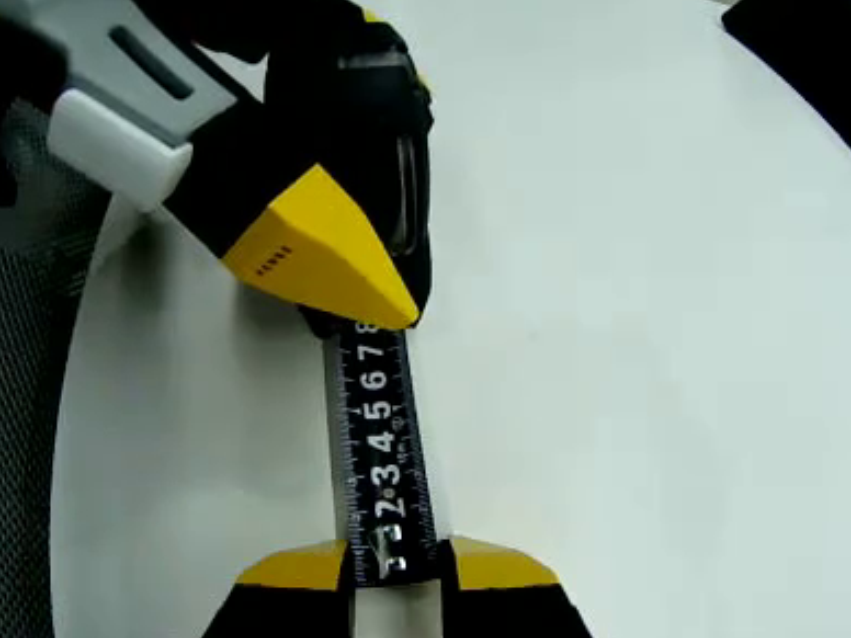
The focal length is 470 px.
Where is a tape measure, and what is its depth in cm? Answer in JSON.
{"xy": [378, 459], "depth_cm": 12.8}
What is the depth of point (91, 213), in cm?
21.0
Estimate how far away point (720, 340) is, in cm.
15.4
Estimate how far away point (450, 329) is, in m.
0.162
